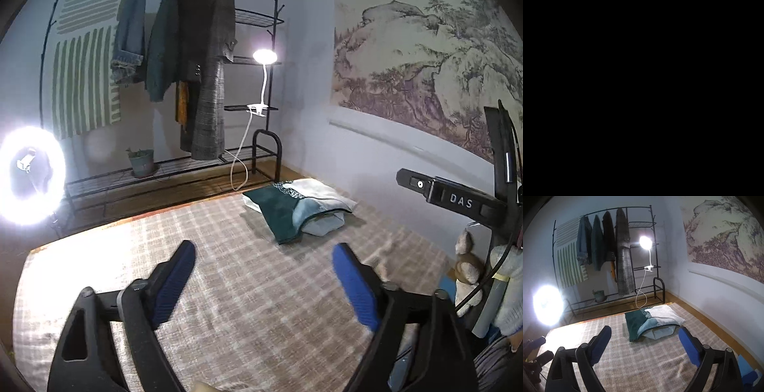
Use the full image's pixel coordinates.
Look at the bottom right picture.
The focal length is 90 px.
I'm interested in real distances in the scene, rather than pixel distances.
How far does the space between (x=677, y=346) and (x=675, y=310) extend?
12.15 inches

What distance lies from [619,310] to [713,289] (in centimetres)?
125.5

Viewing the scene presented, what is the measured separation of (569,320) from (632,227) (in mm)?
1686

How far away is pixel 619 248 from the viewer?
2.508 feet

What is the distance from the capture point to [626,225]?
70.9 cm

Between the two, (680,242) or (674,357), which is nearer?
(674,357)

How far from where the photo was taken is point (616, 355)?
13.84 inches

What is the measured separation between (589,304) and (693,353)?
1290mm

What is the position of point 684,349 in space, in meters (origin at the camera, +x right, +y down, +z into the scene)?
(0.178, 0.219, 0.341)

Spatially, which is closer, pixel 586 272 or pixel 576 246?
pixel 576 246

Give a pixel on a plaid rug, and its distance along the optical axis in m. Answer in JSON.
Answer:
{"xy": [643, 369], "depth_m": 0.286}

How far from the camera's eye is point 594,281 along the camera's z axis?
4.536 feet

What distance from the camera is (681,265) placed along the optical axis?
4.055ft

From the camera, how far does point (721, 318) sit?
720 millimetres

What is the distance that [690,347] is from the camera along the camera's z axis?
3.02 inches

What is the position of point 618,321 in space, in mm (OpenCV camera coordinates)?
(-170, 140, 578)

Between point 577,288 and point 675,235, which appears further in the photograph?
point 577,288

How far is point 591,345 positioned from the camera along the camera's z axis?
6.9cm

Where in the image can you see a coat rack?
(632, 257)
